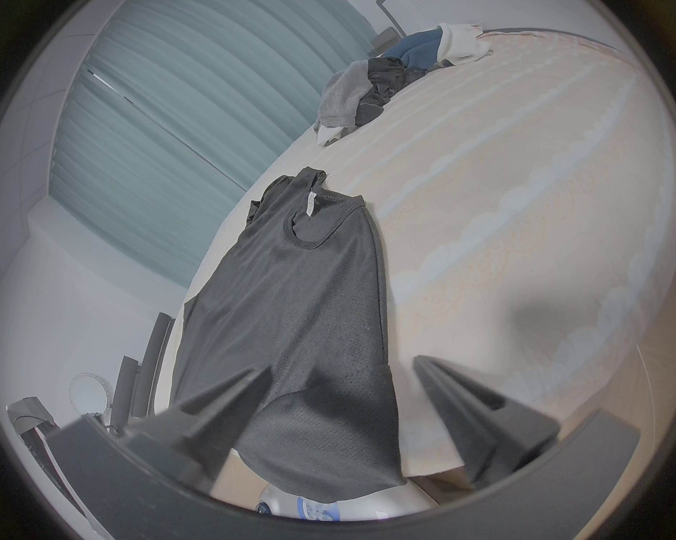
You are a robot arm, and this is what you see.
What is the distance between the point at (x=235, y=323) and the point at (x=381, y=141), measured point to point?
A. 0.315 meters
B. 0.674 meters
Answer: A.
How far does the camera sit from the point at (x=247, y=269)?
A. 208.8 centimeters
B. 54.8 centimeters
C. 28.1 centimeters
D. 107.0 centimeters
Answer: C.
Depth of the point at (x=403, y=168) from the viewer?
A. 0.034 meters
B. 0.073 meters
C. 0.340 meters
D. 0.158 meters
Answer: D.
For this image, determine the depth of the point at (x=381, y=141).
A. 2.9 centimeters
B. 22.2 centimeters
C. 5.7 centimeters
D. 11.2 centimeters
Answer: B.
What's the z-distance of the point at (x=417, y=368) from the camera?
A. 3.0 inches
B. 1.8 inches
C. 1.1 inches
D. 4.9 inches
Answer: A.
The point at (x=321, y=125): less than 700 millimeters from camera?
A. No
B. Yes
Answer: B.
